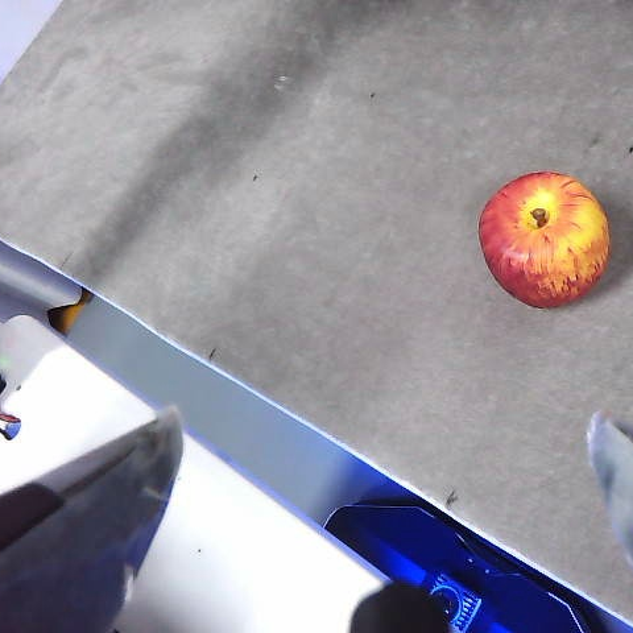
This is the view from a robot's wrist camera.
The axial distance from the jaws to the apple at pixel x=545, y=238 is 190 mm.
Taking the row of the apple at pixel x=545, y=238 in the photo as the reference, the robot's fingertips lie below it.
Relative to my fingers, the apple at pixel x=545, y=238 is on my right.
